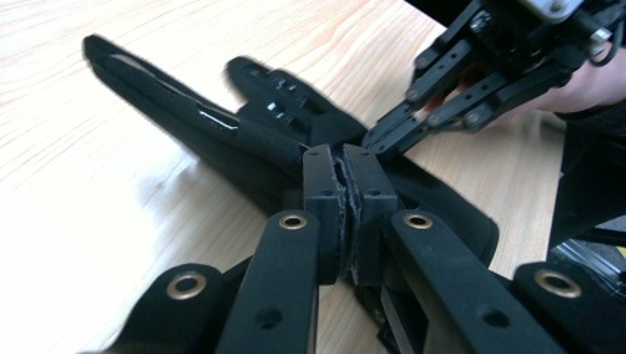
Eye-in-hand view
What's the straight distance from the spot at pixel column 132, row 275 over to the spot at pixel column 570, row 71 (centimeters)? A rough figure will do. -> About 25 cm
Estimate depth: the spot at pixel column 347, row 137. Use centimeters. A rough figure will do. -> About 22 cm
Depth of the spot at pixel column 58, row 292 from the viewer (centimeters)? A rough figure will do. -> About 14 cm
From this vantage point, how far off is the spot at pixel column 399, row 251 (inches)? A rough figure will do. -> About 3 in
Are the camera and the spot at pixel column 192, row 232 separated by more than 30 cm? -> No
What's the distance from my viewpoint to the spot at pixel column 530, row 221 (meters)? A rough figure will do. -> About 0.25 m
